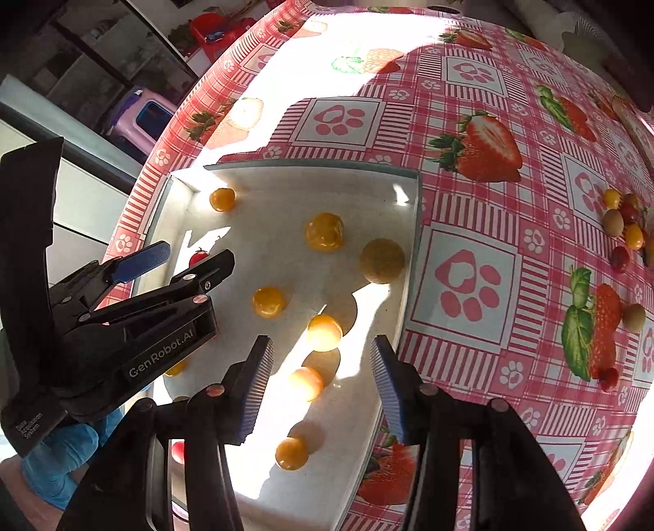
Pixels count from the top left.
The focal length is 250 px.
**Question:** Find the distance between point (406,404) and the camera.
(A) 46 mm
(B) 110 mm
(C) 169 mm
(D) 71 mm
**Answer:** D

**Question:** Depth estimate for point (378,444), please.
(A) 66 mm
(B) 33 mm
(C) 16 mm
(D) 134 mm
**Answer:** D

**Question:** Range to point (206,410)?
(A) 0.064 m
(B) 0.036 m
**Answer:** A

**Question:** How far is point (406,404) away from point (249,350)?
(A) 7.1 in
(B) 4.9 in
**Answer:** B

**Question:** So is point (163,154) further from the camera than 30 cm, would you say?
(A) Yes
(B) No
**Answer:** B

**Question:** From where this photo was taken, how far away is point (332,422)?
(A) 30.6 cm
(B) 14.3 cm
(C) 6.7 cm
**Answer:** B

